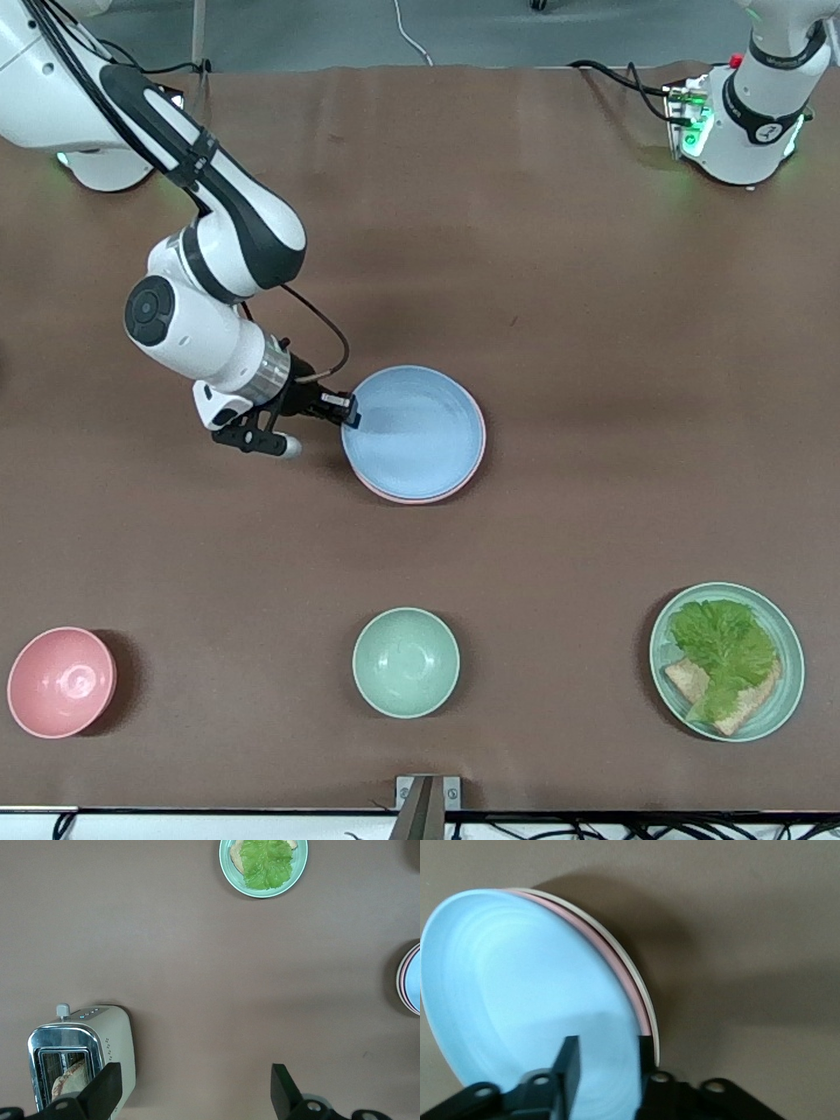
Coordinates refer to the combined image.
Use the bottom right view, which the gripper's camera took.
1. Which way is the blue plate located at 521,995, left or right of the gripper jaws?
left
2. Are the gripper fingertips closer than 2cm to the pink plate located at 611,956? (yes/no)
no
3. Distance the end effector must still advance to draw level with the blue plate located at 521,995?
roughly 65mm
